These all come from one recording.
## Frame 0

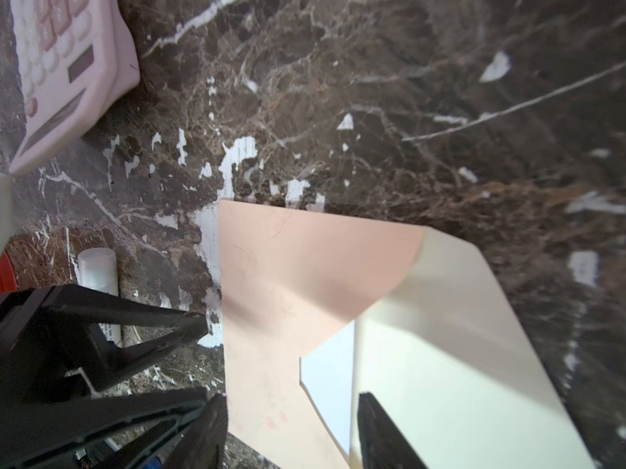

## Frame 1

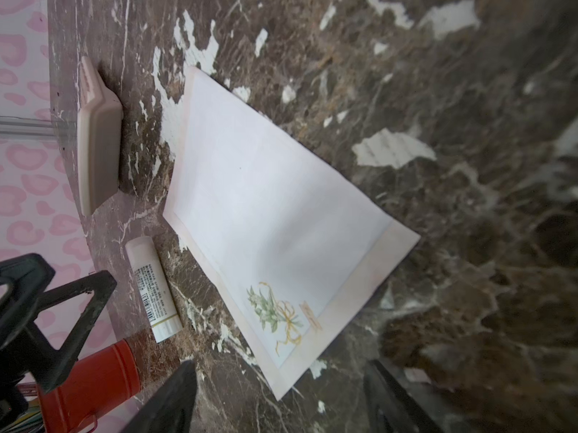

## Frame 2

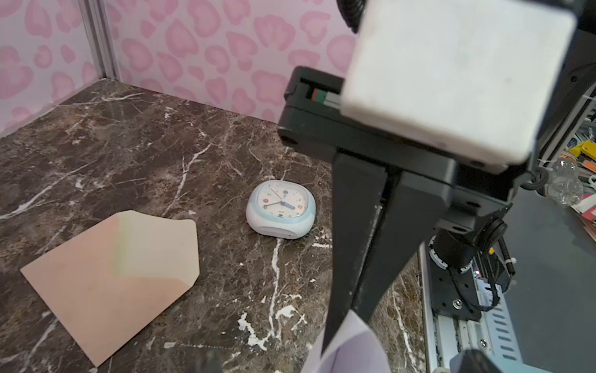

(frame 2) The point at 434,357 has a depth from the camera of thirty-nine centimetres.
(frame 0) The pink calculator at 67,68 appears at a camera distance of fifteen centimetres.
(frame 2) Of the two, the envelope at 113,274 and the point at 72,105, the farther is the point at 72,105.
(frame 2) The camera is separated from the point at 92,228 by forty-eight centimetres.
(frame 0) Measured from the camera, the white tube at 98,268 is nineteen centimetres away.
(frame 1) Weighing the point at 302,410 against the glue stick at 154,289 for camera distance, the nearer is the point at 302,410.
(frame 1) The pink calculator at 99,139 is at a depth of twenty-three centimetres.
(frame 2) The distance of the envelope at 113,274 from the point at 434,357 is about forty centimetres.
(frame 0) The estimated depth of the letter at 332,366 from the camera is fourteen centimetres.
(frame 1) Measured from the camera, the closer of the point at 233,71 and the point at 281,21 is the point at 281,21.
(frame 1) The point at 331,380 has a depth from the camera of thirteen centimetres.
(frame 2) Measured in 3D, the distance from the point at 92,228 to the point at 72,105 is thirty-three centimetres.
